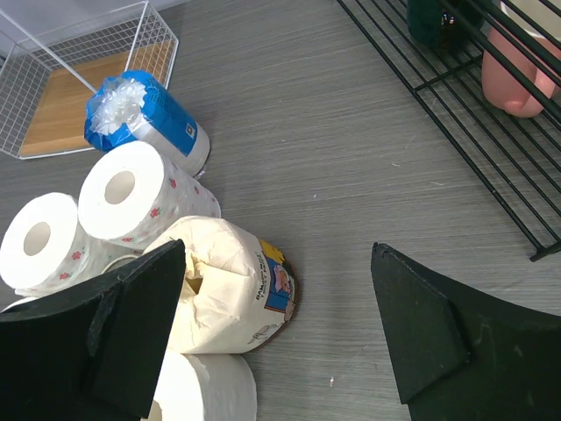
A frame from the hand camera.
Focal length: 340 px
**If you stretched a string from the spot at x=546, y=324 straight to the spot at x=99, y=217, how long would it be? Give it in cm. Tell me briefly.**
Around 36 cm.

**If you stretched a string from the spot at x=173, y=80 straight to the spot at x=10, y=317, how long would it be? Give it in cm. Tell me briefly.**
Around 56 cm.

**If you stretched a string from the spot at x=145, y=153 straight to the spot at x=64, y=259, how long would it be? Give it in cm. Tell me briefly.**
Around 13 cm.

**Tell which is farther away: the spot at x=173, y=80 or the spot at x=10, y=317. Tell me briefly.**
The farther one is the spot at x=173, y=80.

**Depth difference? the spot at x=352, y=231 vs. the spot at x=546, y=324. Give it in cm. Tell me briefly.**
By about 31 cm.

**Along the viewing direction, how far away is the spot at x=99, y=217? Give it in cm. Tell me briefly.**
Its depth is about 34 cm.

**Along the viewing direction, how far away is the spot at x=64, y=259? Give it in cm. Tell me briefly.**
Its depth is about 34 cm.

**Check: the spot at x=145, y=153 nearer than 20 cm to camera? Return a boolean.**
false

